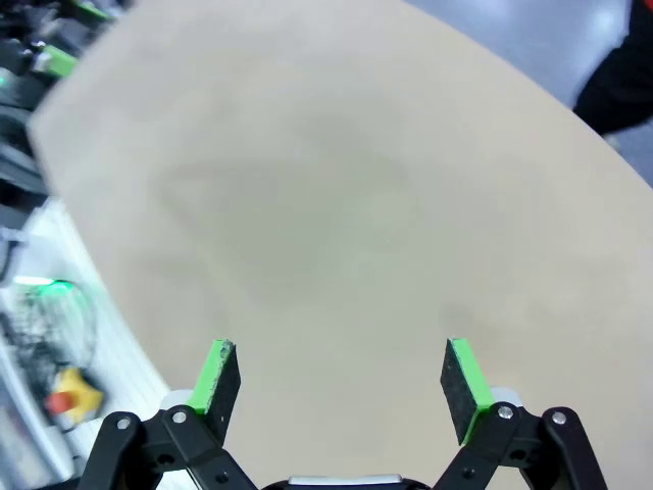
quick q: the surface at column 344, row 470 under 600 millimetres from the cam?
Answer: Yes.
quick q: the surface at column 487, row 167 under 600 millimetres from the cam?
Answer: Yes.
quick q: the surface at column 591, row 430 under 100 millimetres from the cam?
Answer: No.
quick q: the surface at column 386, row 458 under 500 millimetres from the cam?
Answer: Yes.
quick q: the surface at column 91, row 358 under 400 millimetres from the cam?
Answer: No.
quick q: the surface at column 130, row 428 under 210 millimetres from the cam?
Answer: Yes.
